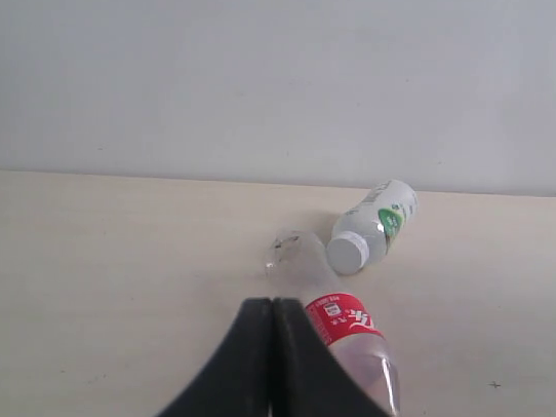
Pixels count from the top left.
1. Find the distance between the surface at x=428, y=6 and the camera.
0.658 m.
2. How far does the surface at x=327, y=159 lie from the point of view of this shot?
0.748 m.
3. Distance from camera: which is greater, the surface at x=39, y=359 or the surface at x=44, y=141?
The surface at x=44, y=141.
4. Tell me the distance from the camera to the surface at x=115, y=68.
0.620 m.
5. How far away from the viewer does the surface at x=394, y=172 sit?
0.784 m.
6. Looking at this photo, what's the depth of the surface at x=232, y=338?
0.095 m.
